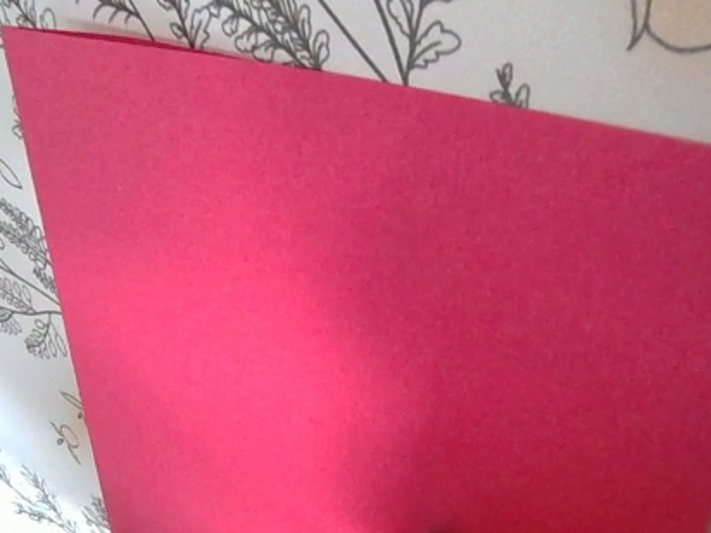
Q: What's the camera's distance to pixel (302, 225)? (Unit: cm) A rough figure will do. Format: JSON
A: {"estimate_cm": 8}
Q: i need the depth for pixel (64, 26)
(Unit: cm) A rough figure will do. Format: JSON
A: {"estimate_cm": 10}
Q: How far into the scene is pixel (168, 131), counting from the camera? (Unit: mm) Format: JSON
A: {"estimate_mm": 91}
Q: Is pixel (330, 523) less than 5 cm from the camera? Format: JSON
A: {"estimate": false}
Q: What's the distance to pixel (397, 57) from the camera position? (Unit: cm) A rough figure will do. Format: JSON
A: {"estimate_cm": 7}
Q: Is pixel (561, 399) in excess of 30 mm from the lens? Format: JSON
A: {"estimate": true}
